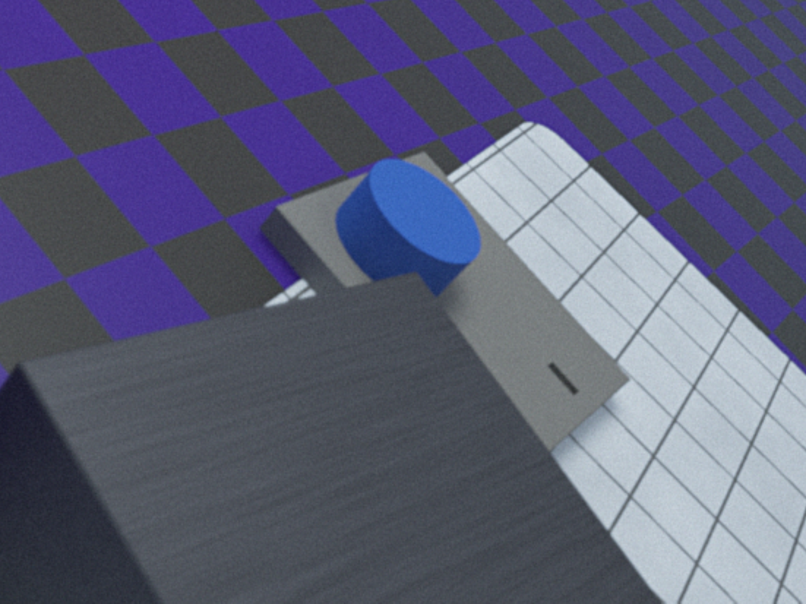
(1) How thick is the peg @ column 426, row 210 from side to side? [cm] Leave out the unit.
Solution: 3.8
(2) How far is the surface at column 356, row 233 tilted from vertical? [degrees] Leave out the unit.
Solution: 0
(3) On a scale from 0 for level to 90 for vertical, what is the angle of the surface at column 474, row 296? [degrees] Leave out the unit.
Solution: 0
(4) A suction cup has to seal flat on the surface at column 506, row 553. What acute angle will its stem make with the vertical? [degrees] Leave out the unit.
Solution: 0
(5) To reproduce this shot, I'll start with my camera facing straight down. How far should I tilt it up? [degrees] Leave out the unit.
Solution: 57
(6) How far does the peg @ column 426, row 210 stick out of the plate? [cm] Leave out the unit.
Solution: 1.7
